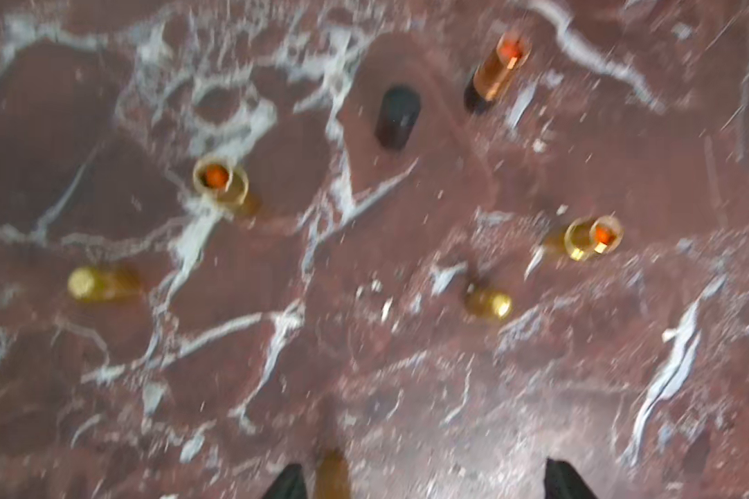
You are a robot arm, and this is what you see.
to point at the black cap at (401, 103) how must the gripper move in left right and up down
[mm] Tell me briefly.
Answer: 12mm to the left and 31mm up to line up with the black cap at (401, 103).
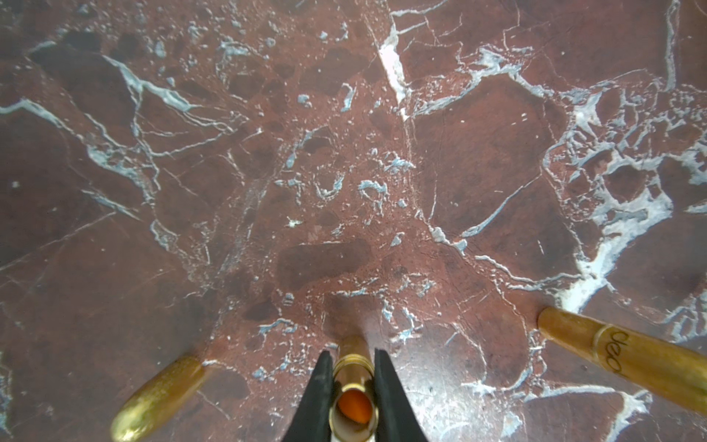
to point at the gold lipstick tube at (637, 362) how must the gripper move in left right and up down
[mm] Tell me briefly.
Answer: 111mm to the right and 2mm down to line up with the gold lipstick tube at (637, 362).
